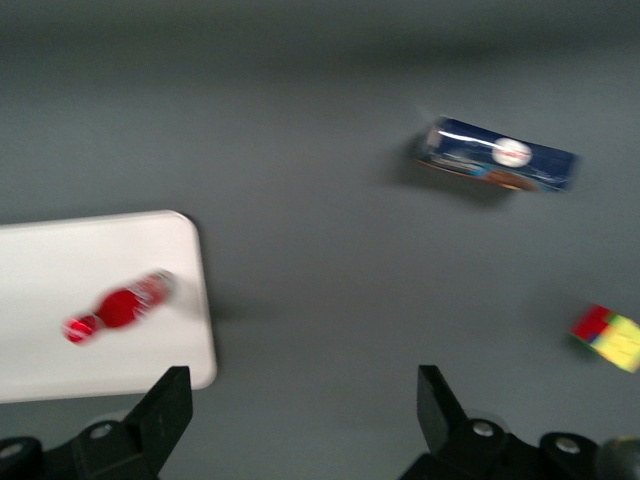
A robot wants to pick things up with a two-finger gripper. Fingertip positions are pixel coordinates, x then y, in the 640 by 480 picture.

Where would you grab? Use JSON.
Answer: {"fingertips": [[489, 182], [509, 129]]}

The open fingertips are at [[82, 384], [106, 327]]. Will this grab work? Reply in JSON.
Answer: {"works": false, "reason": "finger_hits_object"}

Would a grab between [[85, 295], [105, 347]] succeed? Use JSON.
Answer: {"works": true}

